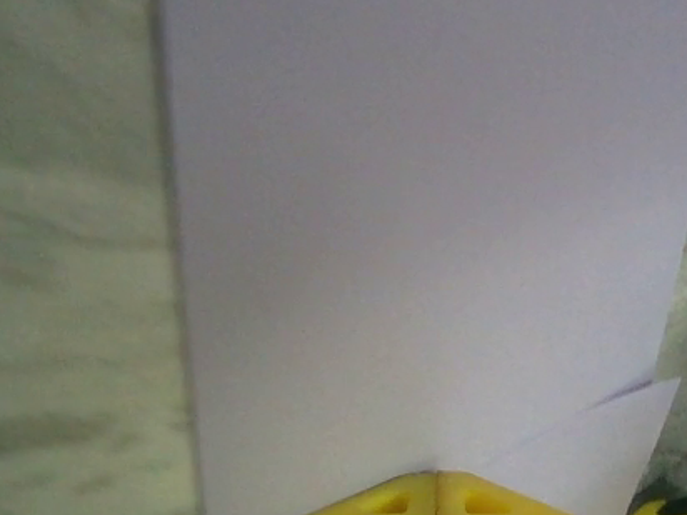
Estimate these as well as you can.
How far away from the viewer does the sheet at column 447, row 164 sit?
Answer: I'd say 75mm.
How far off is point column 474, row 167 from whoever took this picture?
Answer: I'd say 79mm.
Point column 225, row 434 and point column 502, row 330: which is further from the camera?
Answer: Farther: point column 502, row 330
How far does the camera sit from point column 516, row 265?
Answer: The camera is 91mm from point column 516, row 265.
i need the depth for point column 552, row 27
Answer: Estimated at 81mm.
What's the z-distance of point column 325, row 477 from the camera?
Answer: It's 78mm away.
